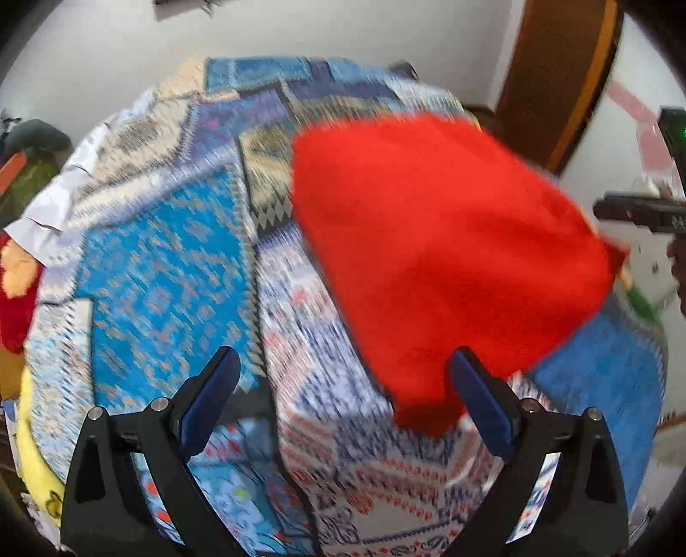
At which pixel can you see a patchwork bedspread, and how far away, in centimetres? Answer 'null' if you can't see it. <167, 273>, 25.9 centimetres
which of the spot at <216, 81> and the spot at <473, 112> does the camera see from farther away spot at <473, 112>
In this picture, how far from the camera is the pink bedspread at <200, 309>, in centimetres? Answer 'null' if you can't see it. null
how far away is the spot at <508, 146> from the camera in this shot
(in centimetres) 147.6
